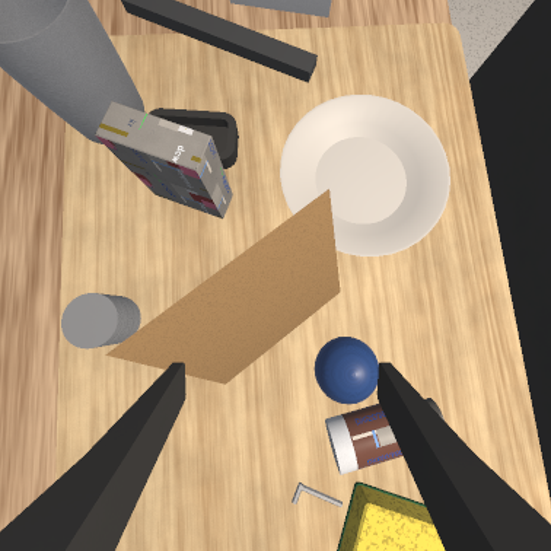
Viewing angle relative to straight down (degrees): 6°
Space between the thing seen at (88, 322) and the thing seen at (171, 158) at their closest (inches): 4.1 in
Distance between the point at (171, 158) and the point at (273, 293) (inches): 4.6 in
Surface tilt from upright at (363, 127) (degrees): 64°
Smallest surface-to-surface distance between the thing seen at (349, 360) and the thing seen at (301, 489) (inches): 3.3 in
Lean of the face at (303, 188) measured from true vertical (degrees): 61°
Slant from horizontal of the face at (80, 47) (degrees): 89°
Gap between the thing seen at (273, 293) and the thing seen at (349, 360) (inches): 1.3 in
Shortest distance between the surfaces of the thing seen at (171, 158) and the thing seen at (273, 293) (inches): 2.9 in
